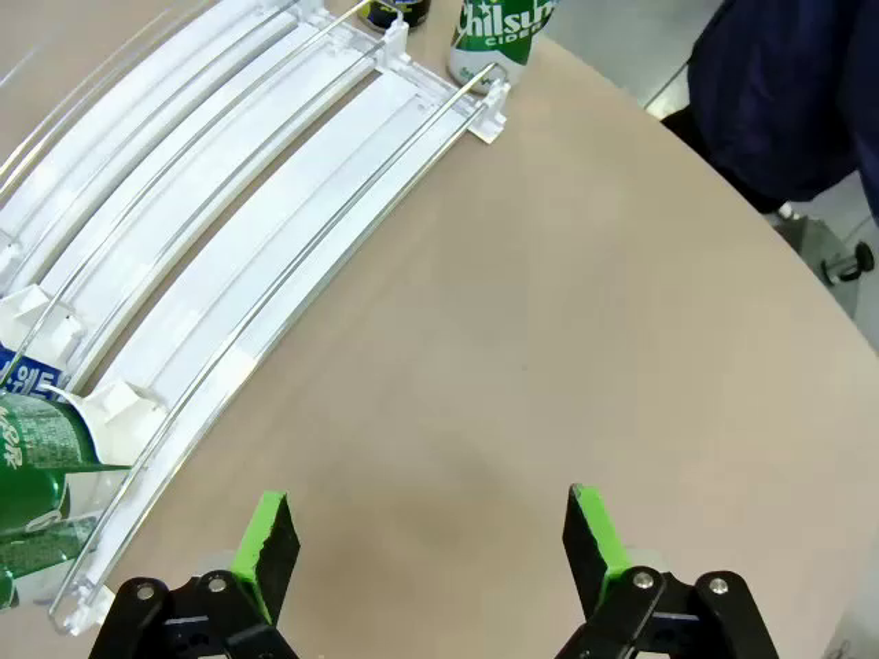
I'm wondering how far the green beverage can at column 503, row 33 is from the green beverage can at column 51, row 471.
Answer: 29.9 centimeters.
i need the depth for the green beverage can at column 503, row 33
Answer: 24.3 centimeters.
